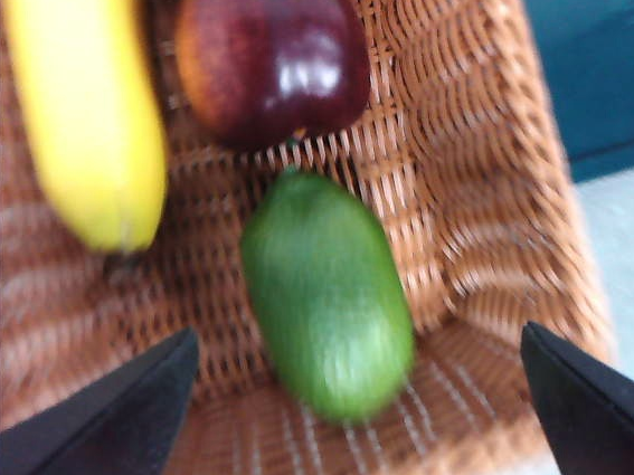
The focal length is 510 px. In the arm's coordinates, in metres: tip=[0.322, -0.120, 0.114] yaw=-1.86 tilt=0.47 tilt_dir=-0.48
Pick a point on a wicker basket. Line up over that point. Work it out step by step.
Wicker basket: at (465, 150)
Going straight down, the gripper lands at: (354, 324)
Offset right in the picture ≈ 0.044 m
Offset up in the picture ≈ 0.061 m
Picture right, in the arm's axes = (cos(yaw), sin(yaw)) = (cos(-1.86), sin(-1.86)) = (-0.285, -0.958)
Picture up, in the arm's axes = (-sin(yaw), cos(yaw)) = (0.958, -0.285)
Move = offset right · picture right + offset up · picture up = 0.044 · (-0.285, -0.958) + 0.061 · (0.958, -0.285) = (0.046, -0.060) m
New position = tip + move = (0.322, -0.120) + (0.046, -0.060) = (0.368, -0.180) m
Length of the move = √(0.046² + (-0.060)²) = 0.076 m
Lined up before moving (within 0.02 m)? 0.076 ≥ 0.02, so no
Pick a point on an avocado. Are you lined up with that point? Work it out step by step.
Avocado: at (328, 294)
Going straight down, the gripper lands at: (354, 324)
Offset right in the picture ≈ -0.008 m
Offset up in the picture ≈ 0.009 m
Picture right, in the arm's axes = (cos(yaw), sin(yaw)) = (cos(-1.86), sin(-1.86)) = (-0.285, -0.958)
Picture up, in the arm's axes = (-sin(yaw), cos(yaw)) = (0.958, -0.285)
Move = offset right · picture right + offset up · picture up = -0.008 · (-0.285, -0.958) + 0.009 · (0.958, -0.285) = (0.011, 0.005) m
New position = tip + move = (0.322, -0.120) + (0.011, 0.005) = (0.333, -0.115) m
Length of the move = √(0.011² + 0.005²) = 0.012 m
Lined up (within 0.02 m)? 0.012 < 0.02, so yes
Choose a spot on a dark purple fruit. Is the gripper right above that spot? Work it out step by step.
Dark purple fruit: at (275, 55)
Going straight down, the gripper lands at: (354, 324)
Offset right in the picture ≈ -0.025 m
Offset up in the picture ≈ 0.082 m
Picture right, in the arm's axes = (cos(yaw), sin(yaw)) = (cos(-1.86), sin(-1.86)) = (-0.285, -0.958)
Picture up, in the arm's axes = (-sin(yaw), cos(yaw)) = (0.958, -0.285)
Move = offset right · picture right + offset up · picture up = -0.025 · (-0.285, -0.958) + 0.082 · (0.958, -0.285) = (0.086, 0.001) m
New position = tip + move = (0.322, -0.120) + (0.086, 0.001) = (0.408, -0.119) m
Length of the move = √(0.086² + 0.001²) = 0.086 m
Lined up (within 0.02 m)? 0.086 ≥ 0.02, so no
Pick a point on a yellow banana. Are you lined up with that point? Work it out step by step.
Yellow banana: at (79, 94)
Going straight down, the gripper lands at: (354, 324)
Offset right in the picture ≈ -0.087 m
Offset up in the picture ≈ 0.073 m
Picture right, in the arm's axes = (cos(yaw), sin(yaw)) = (cos(-1.86), sin(-1.86)) = (-0.285, -0.958)
Picture up, in the arm's axes = (-sin(yaw), cos(yaw)) = (0.958, -0.285)
Move = offset right · picture right + offset up · picture up = -0.087 · (-0.285, -0.958) + 0.073 · (0.958, -0.285) = (0.095, 0.063) m
New position = tip + move = (0.322, -0.120) + (0.095, 0.063) = (0.417, -0.057) m
Length of the move = √(0.095² + 0.063²) = 0.114 m
Lined up (within 0.02 m)? 0.114 ≥ 0.02, so no
